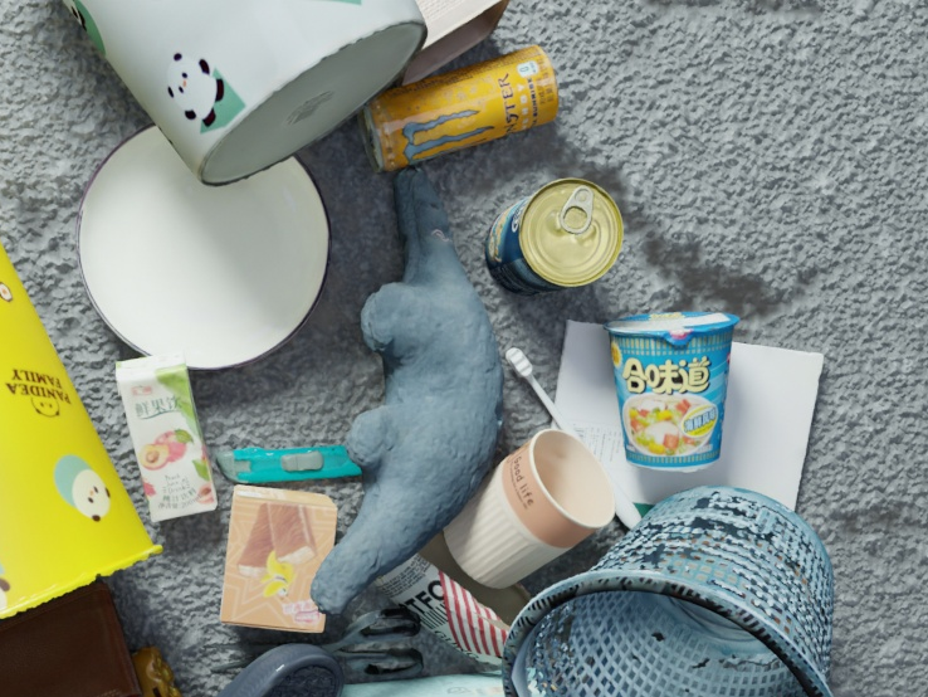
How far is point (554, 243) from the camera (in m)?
0.825
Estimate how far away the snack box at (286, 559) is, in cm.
87.3
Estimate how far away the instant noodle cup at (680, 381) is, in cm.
87.6
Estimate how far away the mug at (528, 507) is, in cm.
87.7
